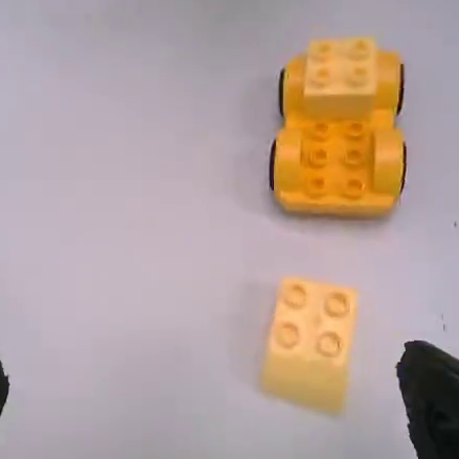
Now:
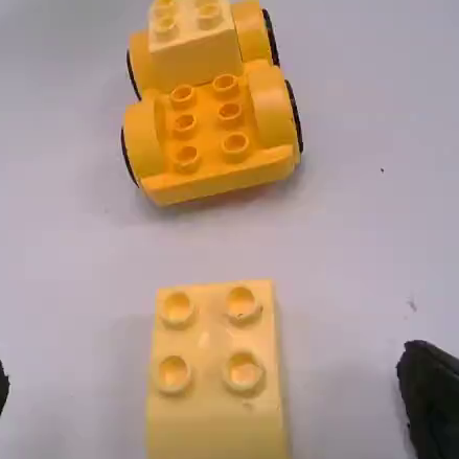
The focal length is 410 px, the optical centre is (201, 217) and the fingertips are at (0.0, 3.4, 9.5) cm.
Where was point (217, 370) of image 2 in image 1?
[315, 339]
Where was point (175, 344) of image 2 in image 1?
[291, 316]
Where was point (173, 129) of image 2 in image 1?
[309, 158]
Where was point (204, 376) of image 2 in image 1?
[306, 340]
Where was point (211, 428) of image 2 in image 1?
[305, 369]
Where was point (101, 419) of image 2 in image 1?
[228, 341]
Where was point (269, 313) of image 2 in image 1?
[353, 313]
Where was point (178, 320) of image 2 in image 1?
[296, 302]
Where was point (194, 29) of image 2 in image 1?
[343, 84]
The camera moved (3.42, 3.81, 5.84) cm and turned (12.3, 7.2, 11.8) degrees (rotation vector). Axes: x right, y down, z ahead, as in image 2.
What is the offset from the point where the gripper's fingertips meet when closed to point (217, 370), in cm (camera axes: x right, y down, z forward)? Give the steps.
In image 1: (315, 339)
Lens distortion: small
Without the rotation = (315, 339) rotated by (-12.3, -7.2, -11.8) degrees = (301, 414)
Disparity in x = 301 - 217 = 84 px
Pixels from centre = 301 - 201 = 100 px
Depth = (focal length * move right - pixels from centre * move ahead) / disparity = (410 * 3.42 - 100 * 5.84) / 84 = (1402.2 - 584) / 84 = 818.2 / 84 = 9.7 cm
Right of the camera = (x - centre x) * depth / focal length = (217 - 201) * 9.7 / 410 = 0.4 cm
Down from the camera = (y - centre y) * depth / focal length = (370 - 217) * 9.7 / 410 = 3.6 cm
From the fingertips = (right, down, depth) - fingertips = (0.4, 3.6, 9.7) - (0.0, 3.4, 9.5) = (0.4, 0.2, 0.2) cm
If I closed now, would that point be between the fingertips? yes
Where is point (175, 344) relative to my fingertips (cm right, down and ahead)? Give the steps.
In image 1: (291, 316)
Lens distortion: small
Without the rotation = (291, 316) rotated by (-12.3, -7.2, -11.8) degrees = (271, 395)
Disparity in x = 271 - 175 = 96 px
Pixels from centre = 271 - 201 = 70 px
Depth = (focal length * move right - pixels from centre * move ahead) / disparity = (410 * 3.42 - 70 * 5.84) / 96 = (1402.2 - 408.8) / 96 = 993.4 / 96 = 10.3 cm
Right of the camera = (x - centre x) * depth / focal length = (175 - 201) * 10.3 / 410 = -0.7 cm
Down from the camera = (y - centre y) * depth / focal length = (344 - 217) * 10.3 / 410 = 3.2 cm
From the fingertips = (right, down, depth) - fingertips = (-0.7, 3.2, 10.3) - (0.0, 3.4, 9.5) = (-0.7, -0.2, 0.8) cm
If I closed now, would that point be between the fingertips? maybe
